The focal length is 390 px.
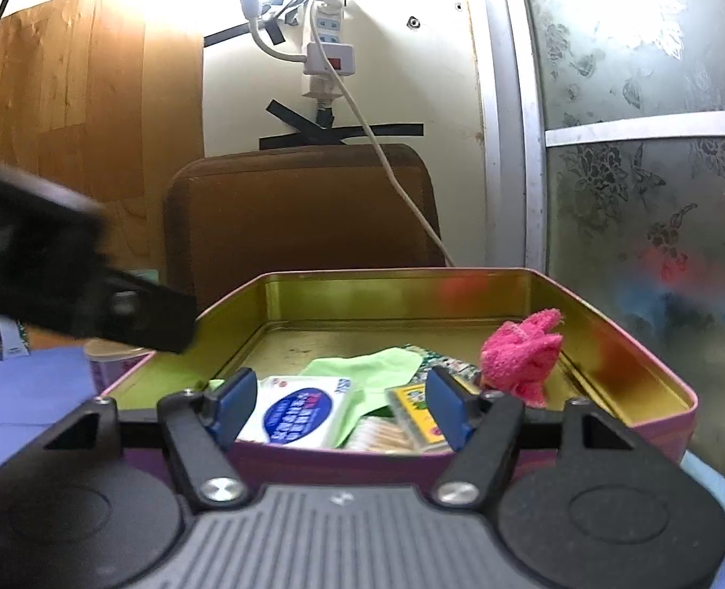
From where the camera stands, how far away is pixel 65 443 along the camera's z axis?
0.205 feet

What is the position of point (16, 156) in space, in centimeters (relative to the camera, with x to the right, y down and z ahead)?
(-50.6, -20.1, 39.6)

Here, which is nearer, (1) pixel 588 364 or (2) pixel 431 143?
(1) pixel 588 364

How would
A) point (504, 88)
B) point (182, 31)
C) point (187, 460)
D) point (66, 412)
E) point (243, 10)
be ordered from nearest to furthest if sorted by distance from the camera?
point (187, 460) < point (66, 412) < point (243, 10) < point (182, 31) < point (504, 88)

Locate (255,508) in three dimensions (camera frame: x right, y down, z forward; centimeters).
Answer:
(-1.6, 3.3, 5.3)

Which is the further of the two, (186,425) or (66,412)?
(66,412)

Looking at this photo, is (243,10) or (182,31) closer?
(243,10)

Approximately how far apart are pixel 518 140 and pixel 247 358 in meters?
0.467

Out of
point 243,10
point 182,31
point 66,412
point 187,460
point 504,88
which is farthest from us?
point 504,88

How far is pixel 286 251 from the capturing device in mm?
493

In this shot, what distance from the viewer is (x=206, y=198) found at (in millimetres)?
463

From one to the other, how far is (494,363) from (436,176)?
1.177 ft

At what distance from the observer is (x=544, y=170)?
1.628ft

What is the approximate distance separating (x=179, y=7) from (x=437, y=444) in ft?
1.965

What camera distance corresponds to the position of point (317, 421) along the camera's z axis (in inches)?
9.03

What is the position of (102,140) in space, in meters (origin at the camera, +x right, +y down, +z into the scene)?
(-0.352, -0.209, 0.430)

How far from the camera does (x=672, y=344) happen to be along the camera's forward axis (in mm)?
321

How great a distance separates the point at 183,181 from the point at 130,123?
4.81 inches

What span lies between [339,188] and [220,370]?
0.920ft

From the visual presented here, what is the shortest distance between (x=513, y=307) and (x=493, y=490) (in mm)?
386

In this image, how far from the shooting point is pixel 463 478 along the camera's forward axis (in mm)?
63

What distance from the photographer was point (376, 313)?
439 millimetres

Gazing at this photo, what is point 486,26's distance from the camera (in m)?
0.483
